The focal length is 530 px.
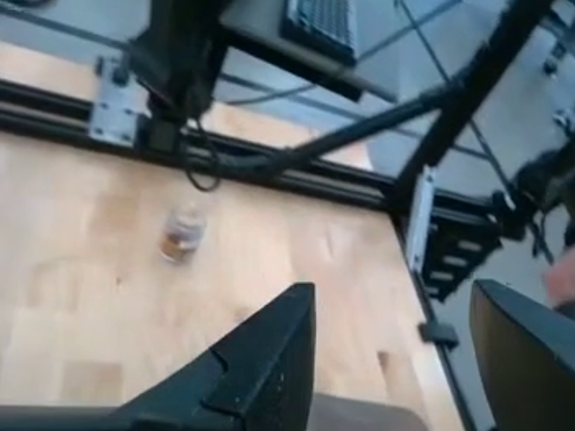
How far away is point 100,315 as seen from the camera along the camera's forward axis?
0.52 meters

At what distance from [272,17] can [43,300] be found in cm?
67.2

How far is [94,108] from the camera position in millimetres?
694

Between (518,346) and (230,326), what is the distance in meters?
0.51

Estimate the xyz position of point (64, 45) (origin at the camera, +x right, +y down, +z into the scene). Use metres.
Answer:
(-0.912, -0.704, 2.266)

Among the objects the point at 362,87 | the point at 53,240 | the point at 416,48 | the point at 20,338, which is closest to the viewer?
the point at 20,338

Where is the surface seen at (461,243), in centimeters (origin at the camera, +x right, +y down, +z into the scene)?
(29.7, 4.8, 88.4)

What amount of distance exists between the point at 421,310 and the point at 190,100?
399 mm

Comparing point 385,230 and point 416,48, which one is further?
point 416,48

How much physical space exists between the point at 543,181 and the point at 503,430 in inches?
33.36

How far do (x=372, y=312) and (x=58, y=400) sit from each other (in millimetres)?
362

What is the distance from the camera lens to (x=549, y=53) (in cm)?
484.5

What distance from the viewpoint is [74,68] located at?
767mm

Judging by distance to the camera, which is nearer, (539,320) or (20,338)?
(539,320)

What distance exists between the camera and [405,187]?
0.79m

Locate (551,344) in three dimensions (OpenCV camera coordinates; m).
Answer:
(0.037, 0.018, 0.072)

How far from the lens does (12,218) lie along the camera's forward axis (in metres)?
0.56

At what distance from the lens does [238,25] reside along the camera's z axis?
2.971ft

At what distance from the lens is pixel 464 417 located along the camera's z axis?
599 mm

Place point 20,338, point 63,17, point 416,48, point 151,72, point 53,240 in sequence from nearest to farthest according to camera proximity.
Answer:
point 20,338
point 53,240
point 151,72
point 63,17
point 416,48

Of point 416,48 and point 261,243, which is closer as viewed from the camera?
point 261,243

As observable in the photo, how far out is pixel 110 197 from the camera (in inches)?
24.90

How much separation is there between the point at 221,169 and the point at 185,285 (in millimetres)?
195
